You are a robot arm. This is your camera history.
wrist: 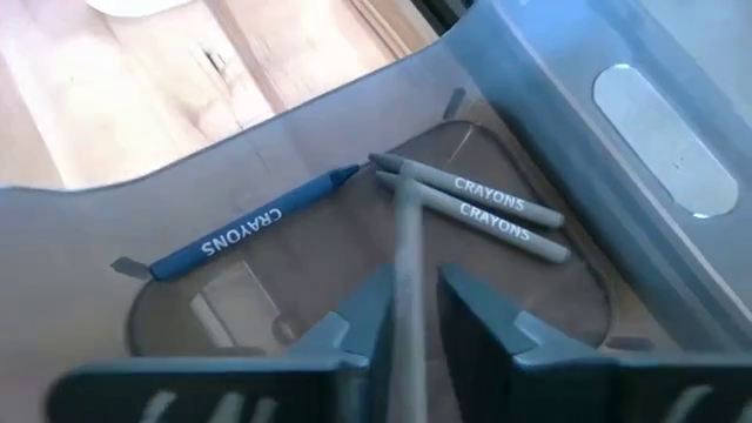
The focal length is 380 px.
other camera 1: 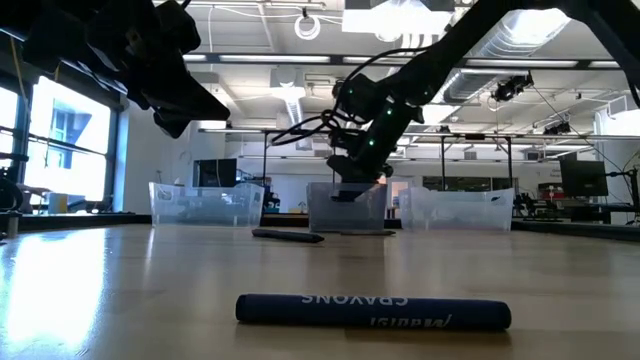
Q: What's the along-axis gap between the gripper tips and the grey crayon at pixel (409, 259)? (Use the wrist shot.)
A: 1.7 inches
